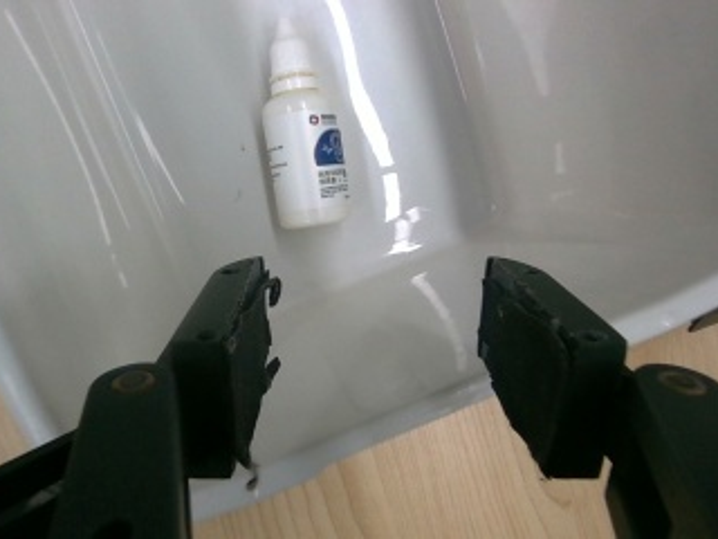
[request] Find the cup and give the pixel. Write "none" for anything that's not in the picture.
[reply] none
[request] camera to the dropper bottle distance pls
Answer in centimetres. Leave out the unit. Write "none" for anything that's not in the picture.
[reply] 20.1
